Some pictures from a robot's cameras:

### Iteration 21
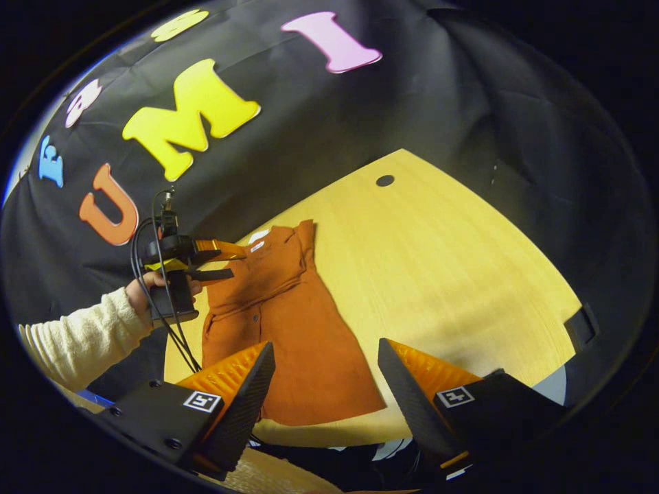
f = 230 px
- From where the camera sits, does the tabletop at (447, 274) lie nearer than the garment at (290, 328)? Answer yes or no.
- yes
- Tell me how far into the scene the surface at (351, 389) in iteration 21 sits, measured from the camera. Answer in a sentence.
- The surface at (351, 389) in iteration 21 lies at roughly 27cm from the camera.

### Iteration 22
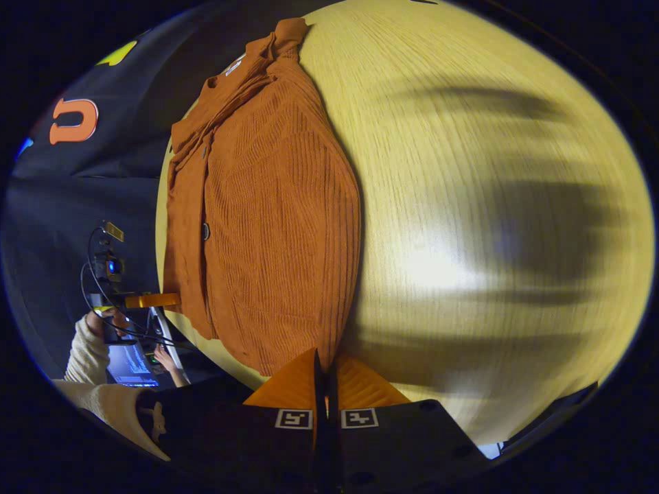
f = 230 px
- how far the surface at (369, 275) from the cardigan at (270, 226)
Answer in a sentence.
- Going straight from the surface at (369, 275) to the cardigan at (270, 226) covers 9cm.
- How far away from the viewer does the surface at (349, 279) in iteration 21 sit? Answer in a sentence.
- The surface at (349, 279) in iteration 21 lies at roughly 43cm from the camera.
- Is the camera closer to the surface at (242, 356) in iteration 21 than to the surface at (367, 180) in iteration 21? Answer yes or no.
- yes
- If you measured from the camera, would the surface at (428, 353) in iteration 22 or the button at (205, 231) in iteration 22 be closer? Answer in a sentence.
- Between the button at (205, 231) in iteration 22 and the surface at (428, 353) in iteration 22, the nearer to the camera turns out to be the surface at (428, 353) in iteration 22.
